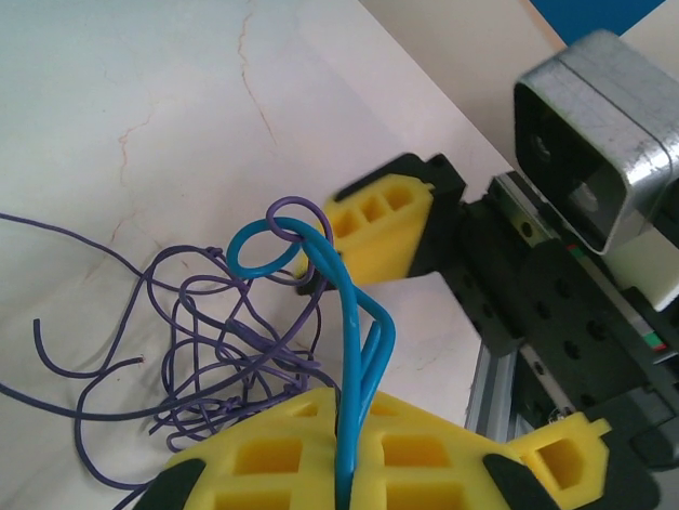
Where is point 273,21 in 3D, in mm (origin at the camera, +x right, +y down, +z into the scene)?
(-58, -206, 371)

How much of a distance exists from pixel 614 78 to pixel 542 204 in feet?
0.230

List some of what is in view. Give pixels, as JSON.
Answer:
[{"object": "light blue cable", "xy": [355, 340]}]

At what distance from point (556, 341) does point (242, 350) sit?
0.450 ft

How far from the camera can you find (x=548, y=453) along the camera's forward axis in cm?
11.9

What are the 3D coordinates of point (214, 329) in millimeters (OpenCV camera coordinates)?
(-60, 36, 204)

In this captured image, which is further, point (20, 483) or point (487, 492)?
point (20, 483)

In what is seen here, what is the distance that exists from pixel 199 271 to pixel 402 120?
29.2cm

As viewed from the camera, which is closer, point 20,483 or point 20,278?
point 20,483

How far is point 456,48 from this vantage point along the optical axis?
0.567 m

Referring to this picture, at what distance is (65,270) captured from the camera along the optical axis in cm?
17.6

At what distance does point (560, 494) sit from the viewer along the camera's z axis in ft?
0.358

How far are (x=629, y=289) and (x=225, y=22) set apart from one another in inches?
12.89

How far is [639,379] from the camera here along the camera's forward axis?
12.0 centimetres

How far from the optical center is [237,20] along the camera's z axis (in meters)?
0.338

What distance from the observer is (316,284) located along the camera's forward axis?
0.175 metres

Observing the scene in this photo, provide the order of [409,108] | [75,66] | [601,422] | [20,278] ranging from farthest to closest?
1. [409,108]
2. [75,66]
3. [20,278]
4. [601,422]

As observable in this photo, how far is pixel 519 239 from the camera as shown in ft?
0.543
